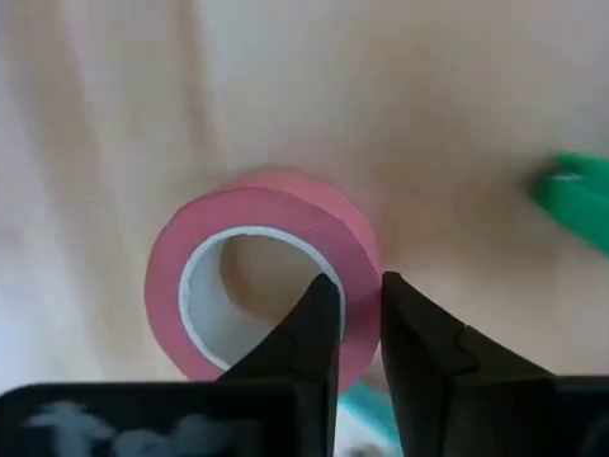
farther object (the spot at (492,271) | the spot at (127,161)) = the spot at (127,161)
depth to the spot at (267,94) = 112 mm
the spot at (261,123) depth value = 116 mm
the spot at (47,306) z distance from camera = 163 mm
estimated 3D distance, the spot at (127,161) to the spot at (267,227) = 59 mm
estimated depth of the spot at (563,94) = 93 mm
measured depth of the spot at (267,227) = 101 mm
